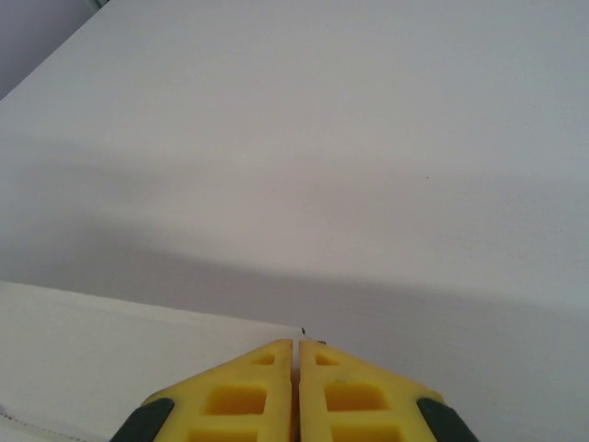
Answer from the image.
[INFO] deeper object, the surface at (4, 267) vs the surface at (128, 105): the surface at (128, 105)
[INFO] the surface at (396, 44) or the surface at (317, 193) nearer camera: the surface at (317, 193)
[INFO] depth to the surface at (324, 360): 8 cm
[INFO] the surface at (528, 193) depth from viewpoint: 19 cm
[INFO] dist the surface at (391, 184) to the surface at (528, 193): 7 cm
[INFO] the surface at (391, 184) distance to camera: 22 cm
